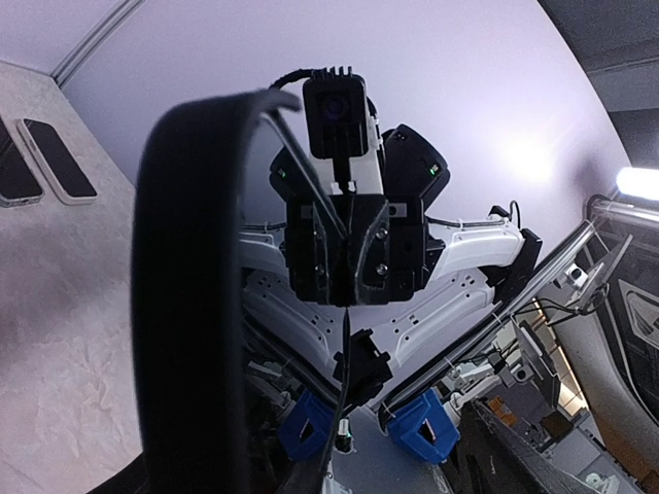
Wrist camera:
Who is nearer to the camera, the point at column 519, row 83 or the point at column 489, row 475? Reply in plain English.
Of the point at column 489, row 475 and the point at column 519, row 83, the one nearer the lens is the point at column 489, row 475.

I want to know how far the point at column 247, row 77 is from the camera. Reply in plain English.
Judging by eye, the point at column 247, row 77 is 612 mm from the camera.

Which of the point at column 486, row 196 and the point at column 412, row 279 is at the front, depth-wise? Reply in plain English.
When the point at column 486, row 196 and the point at column 412, row 279 are compared by distance to the camera, the closer is the point at column 412, row 279.

